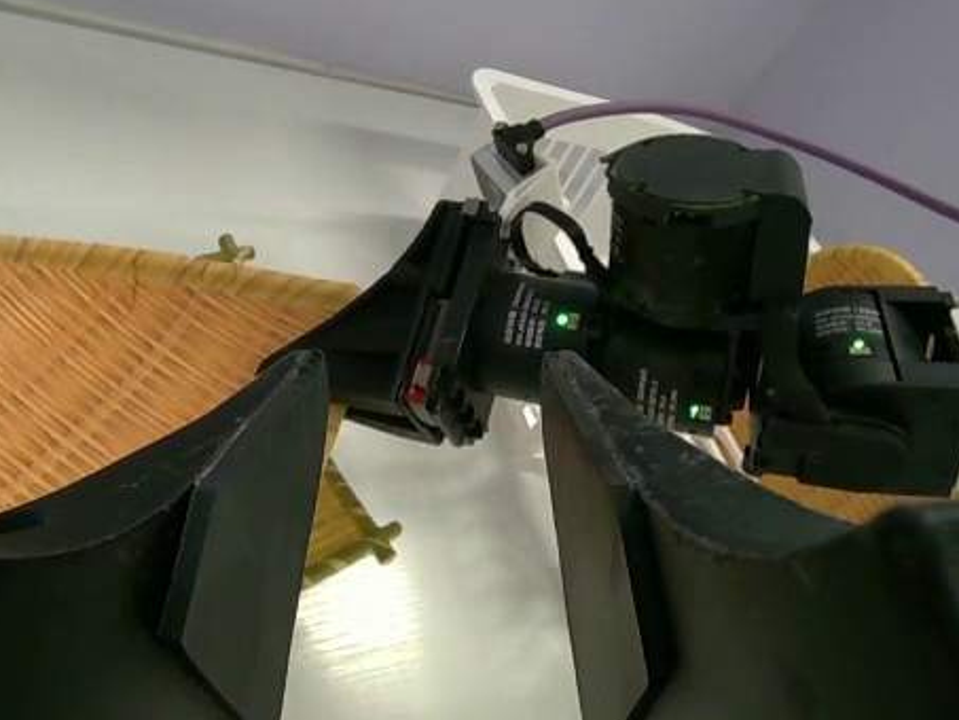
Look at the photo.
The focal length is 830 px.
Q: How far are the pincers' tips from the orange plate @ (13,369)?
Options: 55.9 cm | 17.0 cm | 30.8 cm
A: 30.8 cm
